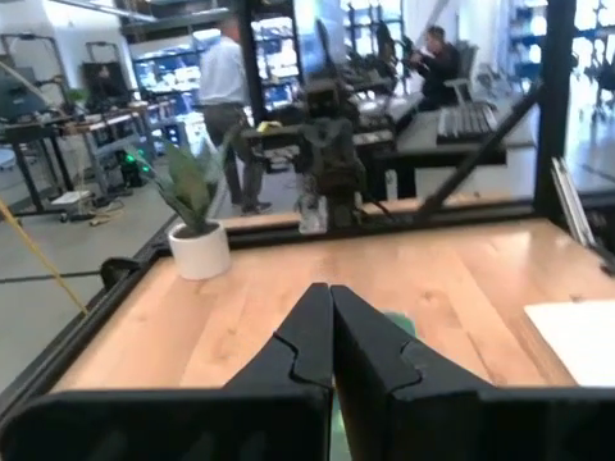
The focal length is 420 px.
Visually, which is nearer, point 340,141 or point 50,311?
point 340,141

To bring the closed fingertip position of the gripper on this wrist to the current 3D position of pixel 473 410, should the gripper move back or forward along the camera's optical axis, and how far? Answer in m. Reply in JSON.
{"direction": "back", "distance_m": 0.071}

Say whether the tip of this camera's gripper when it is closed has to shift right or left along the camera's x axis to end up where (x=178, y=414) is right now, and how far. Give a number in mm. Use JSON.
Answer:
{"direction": "left", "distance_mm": 18}

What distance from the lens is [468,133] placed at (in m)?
1.029

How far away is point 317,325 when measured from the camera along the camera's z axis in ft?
0.263

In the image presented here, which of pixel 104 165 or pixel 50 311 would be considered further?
pixel 104 165

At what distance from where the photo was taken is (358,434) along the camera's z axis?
7.9 centimetres

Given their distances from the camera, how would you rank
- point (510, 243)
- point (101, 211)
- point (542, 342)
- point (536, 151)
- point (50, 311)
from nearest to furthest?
point (542, 342), point (510, 243), point (536, 151), point (50, 311), point (101, 211)

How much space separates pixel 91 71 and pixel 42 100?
3.625 feet

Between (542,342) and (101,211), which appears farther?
(101,211)

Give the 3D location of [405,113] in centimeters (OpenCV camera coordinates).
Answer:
(29.7, -35.6, 127.0)

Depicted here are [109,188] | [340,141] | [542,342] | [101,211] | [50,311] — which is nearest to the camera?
[542,342]

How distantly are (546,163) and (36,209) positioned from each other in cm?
485.0

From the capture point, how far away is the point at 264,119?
120.7 cm

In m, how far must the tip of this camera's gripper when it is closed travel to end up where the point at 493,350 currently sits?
0.401

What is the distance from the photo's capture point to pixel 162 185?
65.5 cm

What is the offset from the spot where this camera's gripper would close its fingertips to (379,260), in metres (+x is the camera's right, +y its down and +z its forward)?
(0.109, 0.028, 0.562)

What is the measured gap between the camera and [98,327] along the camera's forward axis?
0.576 meters

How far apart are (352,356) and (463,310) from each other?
1.579 feet

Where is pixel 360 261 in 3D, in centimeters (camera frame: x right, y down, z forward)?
(8.5, 5.1, 67.5)

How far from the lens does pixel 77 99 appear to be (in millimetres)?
4380

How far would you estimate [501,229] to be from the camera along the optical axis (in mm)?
720

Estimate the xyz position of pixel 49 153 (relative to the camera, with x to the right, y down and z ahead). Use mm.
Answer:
(-2880, -865, 4515)

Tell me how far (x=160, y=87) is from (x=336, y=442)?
17.424 feet

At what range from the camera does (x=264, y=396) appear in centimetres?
3.5

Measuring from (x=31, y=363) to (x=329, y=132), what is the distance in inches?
82.93

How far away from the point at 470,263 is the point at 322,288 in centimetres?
57.5
